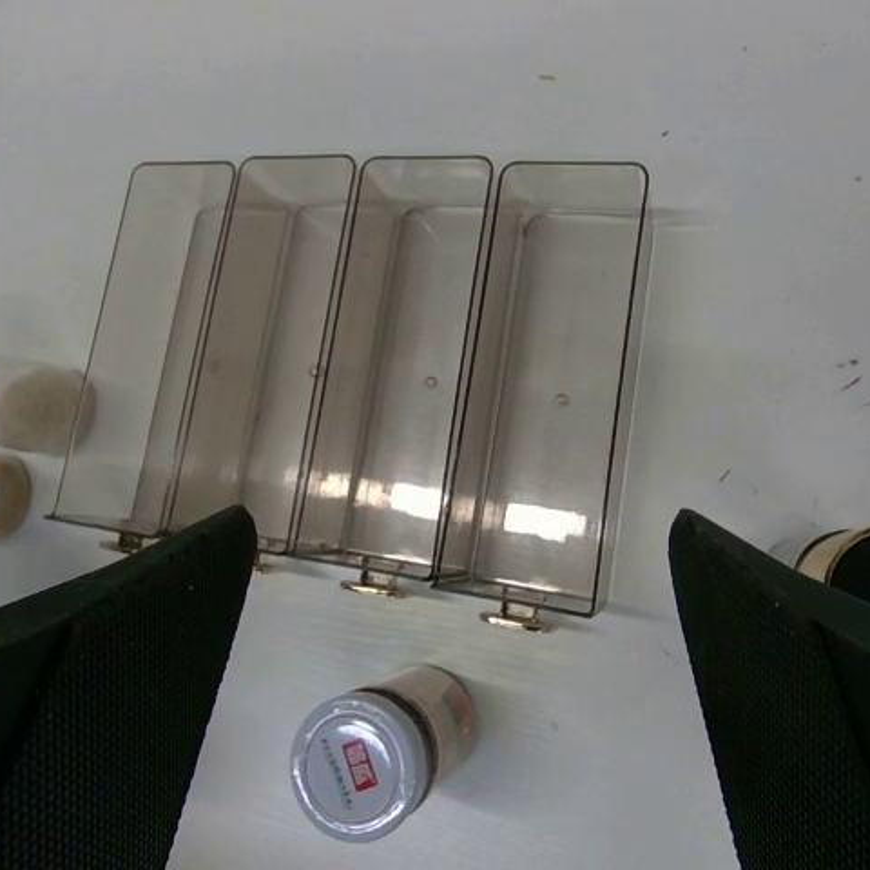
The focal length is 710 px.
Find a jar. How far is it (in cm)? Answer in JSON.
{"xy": [381, 744], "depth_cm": 30.6}
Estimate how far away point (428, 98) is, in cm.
46.3
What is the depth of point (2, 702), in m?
0.073
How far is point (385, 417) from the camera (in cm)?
43.4
